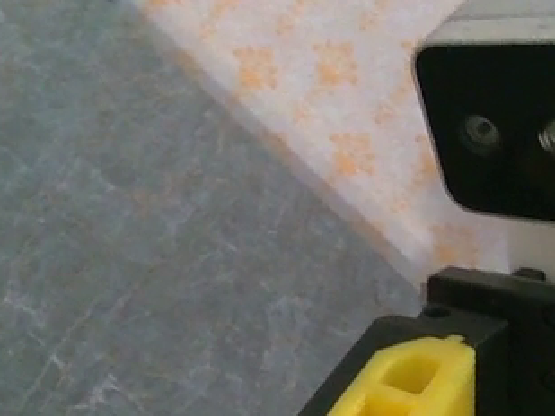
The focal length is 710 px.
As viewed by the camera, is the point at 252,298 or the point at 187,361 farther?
the point at 252,298

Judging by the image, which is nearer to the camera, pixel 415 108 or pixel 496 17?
pixel 496 17

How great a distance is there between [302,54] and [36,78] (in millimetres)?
274

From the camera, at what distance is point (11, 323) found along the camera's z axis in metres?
0.399

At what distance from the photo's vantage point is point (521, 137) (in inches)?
5.25

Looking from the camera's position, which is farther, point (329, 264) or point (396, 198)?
point (396, 198)

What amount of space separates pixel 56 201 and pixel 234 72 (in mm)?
345

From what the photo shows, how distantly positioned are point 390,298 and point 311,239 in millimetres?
90

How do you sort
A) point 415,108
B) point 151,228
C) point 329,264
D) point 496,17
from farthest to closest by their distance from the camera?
point 415,108
point 329,264
point 151,228
point 496,17

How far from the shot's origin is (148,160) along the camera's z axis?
58.6 centimetres

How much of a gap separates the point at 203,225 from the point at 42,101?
0.156 metres

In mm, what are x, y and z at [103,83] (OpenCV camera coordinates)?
(-150, -109, 638)

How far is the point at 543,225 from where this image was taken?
0.158 meters

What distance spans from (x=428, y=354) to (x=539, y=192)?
0.131 feet

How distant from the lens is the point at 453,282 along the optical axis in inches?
6.32

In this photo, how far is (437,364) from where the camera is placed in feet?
0.456

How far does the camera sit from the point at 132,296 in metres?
0.463

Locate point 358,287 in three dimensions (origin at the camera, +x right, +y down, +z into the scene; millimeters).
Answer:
(72, 71, 622)

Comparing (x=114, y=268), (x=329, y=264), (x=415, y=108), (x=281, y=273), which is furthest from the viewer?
(x=415, y=108)

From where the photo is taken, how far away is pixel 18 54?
1.960 feet

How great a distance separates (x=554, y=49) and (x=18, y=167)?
1.437 feet

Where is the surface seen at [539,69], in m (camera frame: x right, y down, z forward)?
(0.046, -0.025, 0.121)

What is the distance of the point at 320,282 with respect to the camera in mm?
593
